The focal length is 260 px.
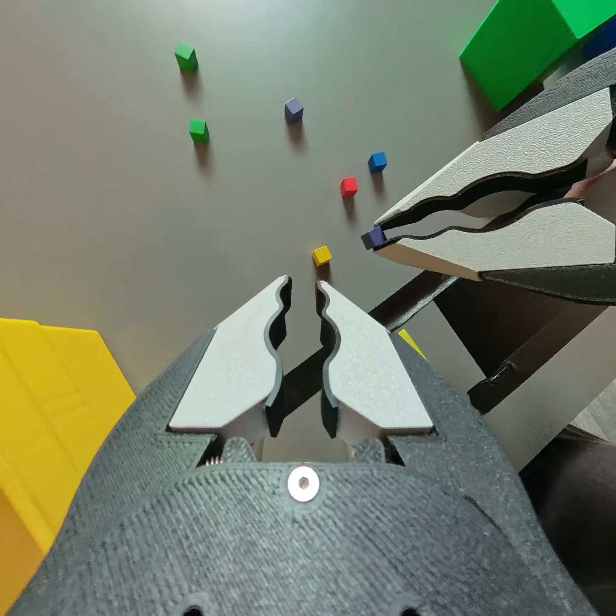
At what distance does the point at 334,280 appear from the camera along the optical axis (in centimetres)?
19.9

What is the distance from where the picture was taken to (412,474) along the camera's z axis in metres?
0.052

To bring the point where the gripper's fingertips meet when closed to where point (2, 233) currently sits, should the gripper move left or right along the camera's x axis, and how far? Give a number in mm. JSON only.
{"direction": "left", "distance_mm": 199}

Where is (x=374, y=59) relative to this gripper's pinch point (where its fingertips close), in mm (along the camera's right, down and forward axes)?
(55, -191, 61)

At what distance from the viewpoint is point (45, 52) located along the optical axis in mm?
177

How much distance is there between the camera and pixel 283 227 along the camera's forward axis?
0.196m

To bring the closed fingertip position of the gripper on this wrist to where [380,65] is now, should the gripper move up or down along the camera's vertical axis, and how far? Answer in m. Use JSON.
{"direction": "up", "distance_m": 0.186}

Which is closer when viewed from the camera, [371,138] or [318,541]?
[318,541]

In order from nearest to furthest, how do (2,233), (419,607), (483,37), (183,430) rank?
(419,607), (183,430), (2,233), (483,37)

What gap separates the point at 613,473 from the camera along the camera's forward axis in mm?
200

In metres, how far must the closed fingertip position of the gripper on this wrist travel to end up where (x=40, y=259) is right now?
0.178

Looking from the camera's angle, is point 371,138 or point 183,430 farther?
point 371,138

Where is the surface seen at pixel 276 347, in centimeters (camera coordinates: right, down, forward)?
(-1.1, 1.4, 8.8)

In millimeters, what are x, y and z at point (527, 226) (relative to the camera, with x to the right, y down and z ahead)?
(91, -34, 107)

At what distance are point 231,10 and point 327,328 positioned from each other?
26.3cm

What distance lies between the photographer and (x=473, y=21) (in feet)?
0.751

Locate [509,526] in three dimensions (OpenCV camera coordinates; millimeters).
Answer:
(38, 41, 48)

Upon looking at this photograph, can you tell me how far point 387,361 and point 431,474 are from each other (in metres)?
0.033

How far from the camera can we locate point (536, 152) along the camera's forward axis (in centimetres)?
10.6

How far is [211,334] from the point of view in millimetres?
94

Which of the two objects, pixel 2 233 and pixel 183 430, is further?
pixel 2 233

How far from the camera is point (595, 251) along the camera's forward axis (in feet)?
0.307

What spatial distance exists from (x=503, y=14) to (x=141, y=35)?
0.264m

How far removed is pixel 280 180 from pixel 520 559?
0.706 ft

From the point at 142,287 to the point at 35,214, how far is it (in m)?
0.082

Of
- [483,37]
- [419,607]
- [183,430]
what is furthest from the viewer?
[483,37]

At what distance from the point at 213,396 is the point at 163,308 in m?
0.134
